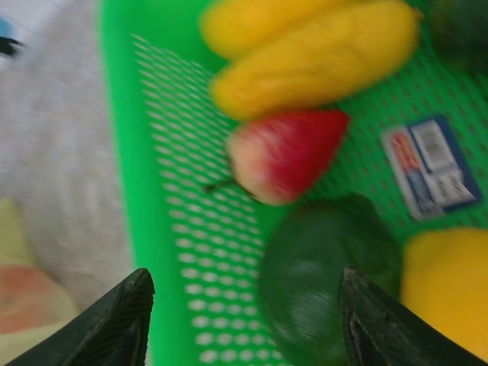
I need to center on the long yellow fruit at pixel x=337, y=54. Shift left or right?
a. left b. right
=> b
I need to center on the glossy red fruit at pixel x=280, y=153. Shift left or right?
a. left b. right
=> b
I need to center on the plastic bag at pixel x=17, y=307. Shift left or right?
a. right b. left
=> b
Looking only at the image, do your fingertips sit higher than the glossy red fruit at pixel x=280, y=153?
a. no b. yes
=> a
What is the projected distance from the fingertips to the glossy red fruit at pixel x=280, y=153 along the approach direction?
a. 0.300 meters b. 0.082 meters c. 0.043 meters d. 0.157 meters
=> b
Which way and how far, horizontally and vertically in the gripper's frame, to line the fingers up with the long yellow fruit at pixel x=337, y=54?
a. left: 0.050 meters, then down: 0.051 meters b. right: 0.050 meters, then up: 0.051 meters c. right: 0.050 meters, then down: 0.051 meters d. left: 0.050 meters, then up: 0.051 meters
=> b
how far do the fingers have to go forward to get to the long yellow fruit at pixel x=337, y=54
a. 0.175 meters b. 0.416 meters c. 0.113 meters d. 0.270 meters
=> c
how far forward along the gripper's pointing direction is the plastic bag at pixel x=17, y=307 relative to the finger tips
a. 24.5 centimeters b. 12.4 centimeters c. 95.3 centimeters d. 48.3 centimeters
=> b
